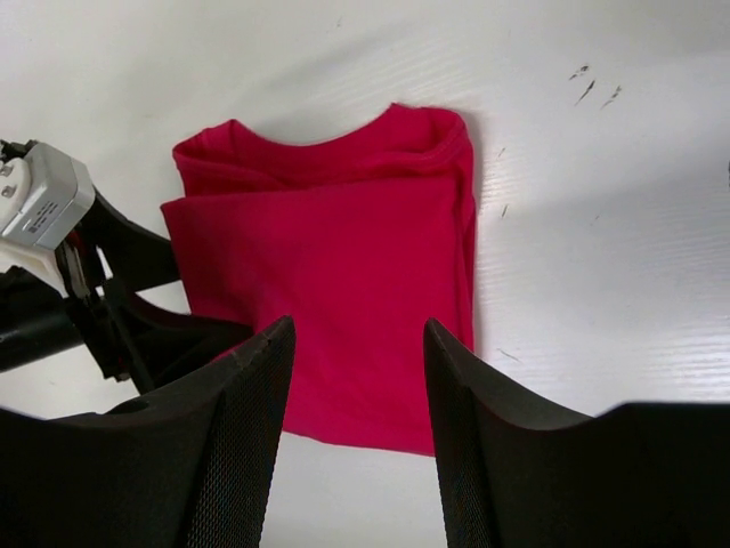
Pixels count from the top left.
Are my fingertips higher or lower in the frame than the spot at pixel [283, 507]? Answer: higher
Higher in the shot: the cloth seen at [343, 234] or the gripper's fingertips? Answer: the cloth seen at [343, 234]
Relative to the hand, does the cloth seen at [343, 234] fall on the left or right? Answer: left
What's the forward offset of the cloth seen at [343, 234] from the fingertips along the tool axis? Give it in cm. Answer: 13.5cm
